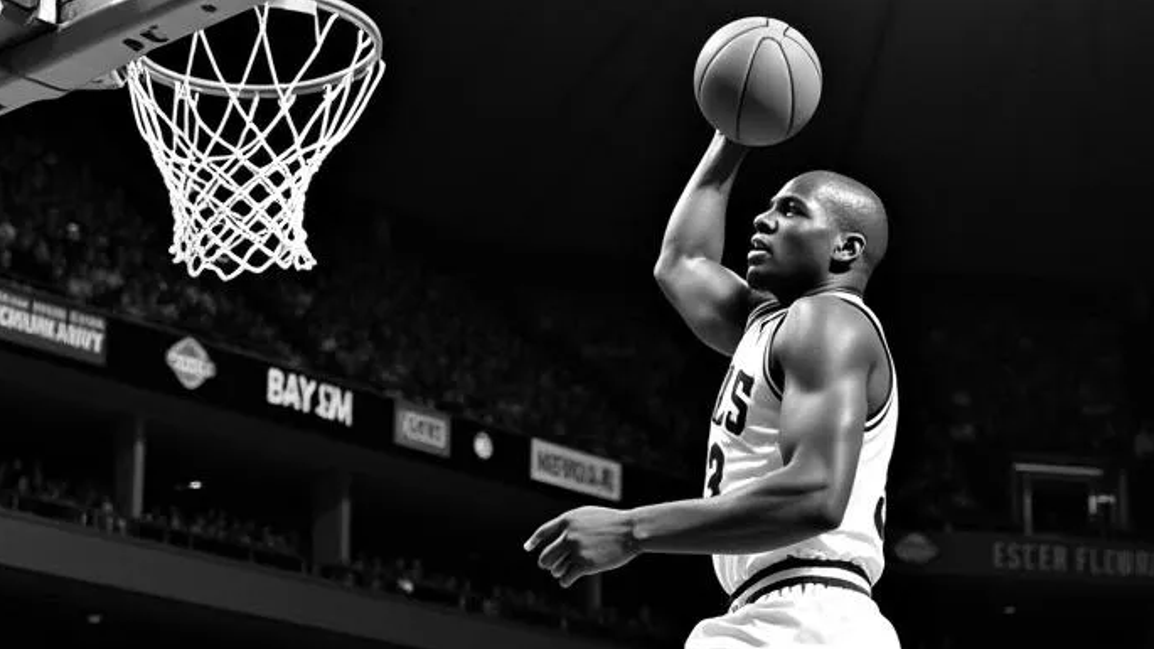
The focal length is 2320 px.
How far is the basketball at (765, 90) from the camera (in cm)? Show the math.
Edges: (758, 16), (758, 148)
True size ≈ 29.5 cm
Size in pixels = 148 - 16 = 132 px
Depth = focal length · true size / size in pixels = 2320 · 29.5 / 132 = 518.5 cm
